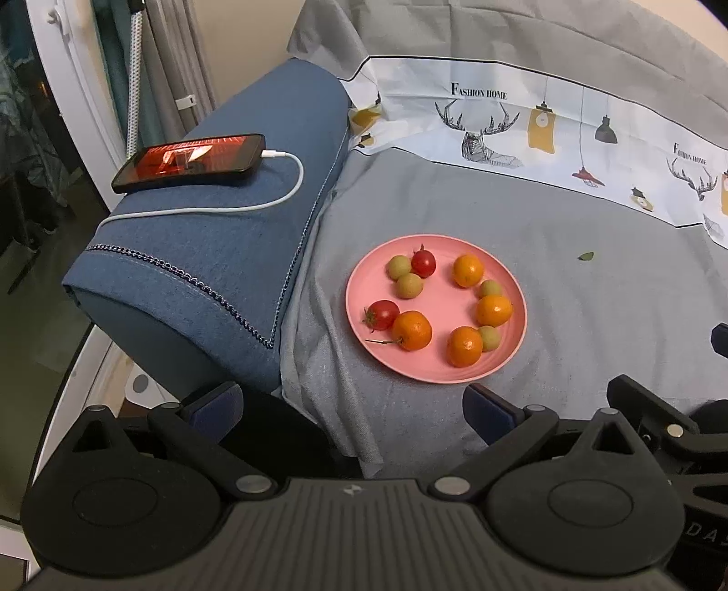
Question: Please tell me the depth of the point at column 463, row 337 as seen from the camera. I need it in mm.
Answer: 309

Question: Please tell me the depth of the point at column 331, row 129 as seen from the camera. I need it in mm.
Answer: 485

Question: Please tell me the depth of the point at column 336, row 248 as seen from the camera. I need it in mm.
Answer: 403

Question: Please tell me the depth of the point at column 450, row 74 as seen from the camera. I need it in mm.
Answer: 565

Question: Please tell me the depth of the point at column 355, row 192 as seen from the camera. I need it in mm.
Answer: 477

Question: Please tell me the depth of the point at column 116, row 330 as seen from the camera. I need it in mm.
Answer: 245

